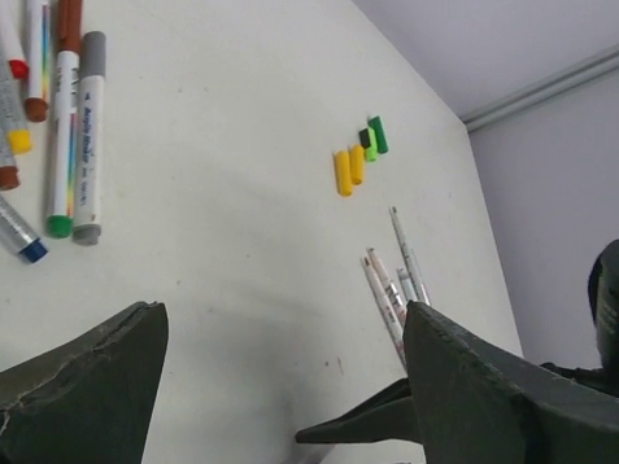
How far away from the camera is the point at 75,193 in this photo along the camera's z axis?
0.235 metres

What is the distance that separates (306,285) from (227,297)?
0.274ft

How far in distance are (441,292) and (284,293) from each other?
0.928 feet

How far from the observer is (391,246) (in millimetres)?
506

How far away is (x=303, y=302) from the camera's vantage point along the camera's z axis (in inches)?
14.11

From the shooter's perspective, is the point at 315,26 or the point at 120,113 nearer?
the point at 120,113

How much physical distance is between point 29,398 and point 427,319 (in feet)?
0.294

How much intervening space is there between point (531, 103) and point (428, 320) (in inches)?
34.44

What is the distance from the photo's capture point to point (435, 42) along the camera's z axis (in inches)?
30.18

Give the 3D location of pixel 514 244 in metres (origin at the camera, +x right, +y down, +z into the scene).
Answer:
(0.336, 0.021, 0.851)

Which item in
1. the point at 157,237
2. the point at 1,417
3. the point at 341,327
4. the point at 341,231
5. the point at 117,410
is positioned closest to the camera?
the point at 1,417

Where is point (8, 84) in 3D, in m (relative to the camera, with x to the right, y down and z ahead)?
(-0.133, -0.065, 0.219)

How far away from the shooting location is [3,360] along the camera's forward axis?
7.43 inches

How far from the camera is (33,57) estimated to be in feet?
0.774

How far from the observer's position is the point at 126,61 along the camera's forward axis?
0.298 metres

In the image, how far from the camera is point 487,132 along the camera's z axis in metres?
0.942

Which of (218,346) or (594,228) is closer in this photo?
(218,346)

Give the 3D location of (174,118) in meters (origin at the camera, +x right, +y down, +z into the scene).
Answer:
(-0.084, -0.071, 0.316)

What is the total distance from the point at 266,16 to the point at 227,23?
0.068m

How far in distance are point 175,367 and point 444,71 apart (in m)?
0.713

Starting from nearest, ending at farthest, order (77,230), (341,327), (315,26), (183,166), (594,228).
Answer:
(77,230)
(183,166)
(341,327)
(315,26)
(594,228)

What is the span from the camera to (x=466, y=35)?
0.764 m

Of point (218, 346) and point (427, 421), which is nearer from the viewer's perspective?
point (427, 421)
